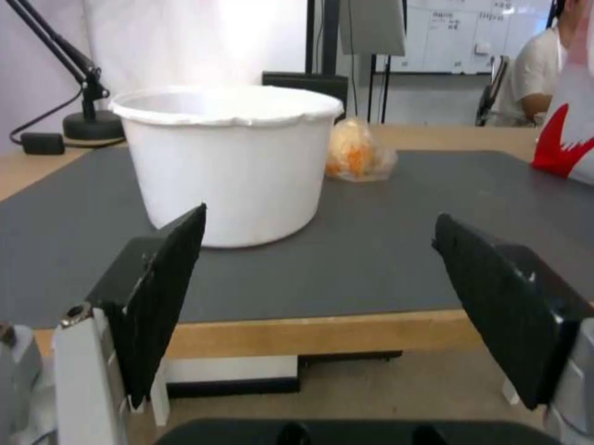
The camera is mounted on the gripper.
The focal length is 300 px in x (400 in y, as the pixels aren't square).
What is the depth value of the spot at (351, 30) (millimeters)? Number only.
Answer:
1897
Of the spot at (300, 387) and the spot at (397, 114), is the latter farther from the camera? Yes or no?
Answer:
Yes
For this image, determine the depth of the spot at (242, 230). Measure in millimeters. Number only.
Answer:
262
